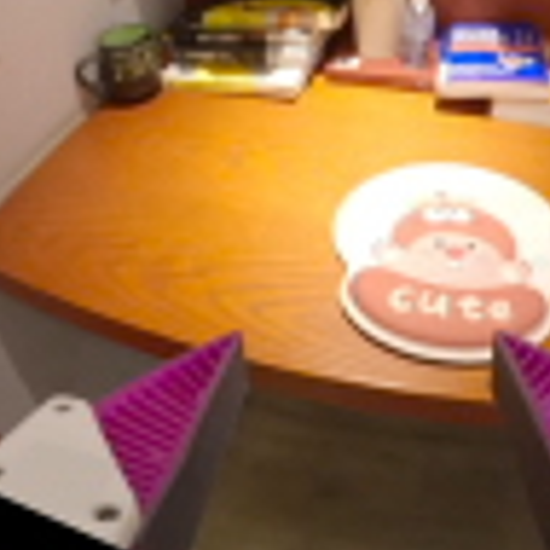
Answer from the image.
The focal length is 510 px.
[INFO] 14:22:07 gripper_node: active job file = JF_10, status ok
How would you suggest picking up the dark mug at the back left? Grip it by its handle or around its body and keep it upright in case there is something inside.
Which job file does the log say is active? JF_10
Which one is more in the foreground, the spot at (14, 199) or the round mat at (454, 257)? Of the spot at (14, 199) and the round mat at (454, 257), the lower depth value goes to the round mat at (454, 257).
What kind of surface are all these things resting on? They are on an orange-brown wooden tabletop with visible grain.
Work out how far the dark cup at (118, 66) is from the camera's viewpoint. Answer in centimeters. From the viewpoint of this photo, the dark cup at (118, 66) is 62.8 cm away.
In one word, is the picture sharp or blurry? Blurry
